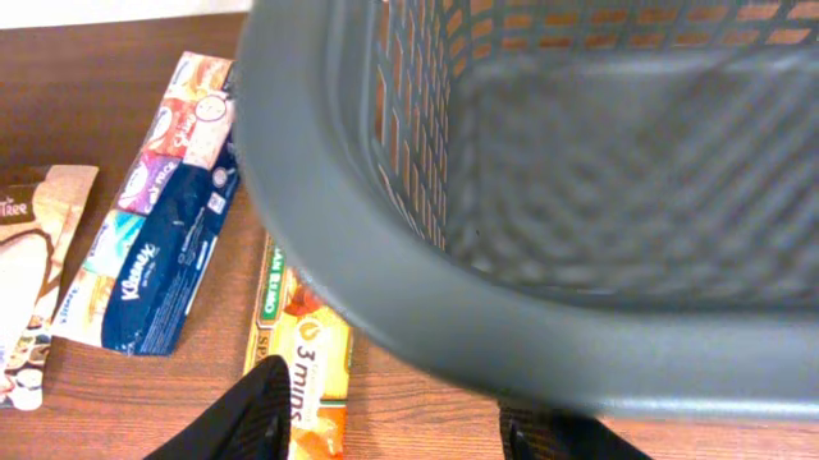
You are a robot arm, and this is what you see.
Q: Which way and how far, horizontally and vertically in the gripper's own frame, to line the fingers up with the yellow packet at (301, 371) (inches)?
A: Move the gripper 3.1 in to the left and 5.9 in down.
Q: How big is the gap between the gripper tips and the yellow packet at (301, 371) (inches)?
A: Looks like 9.0 in.
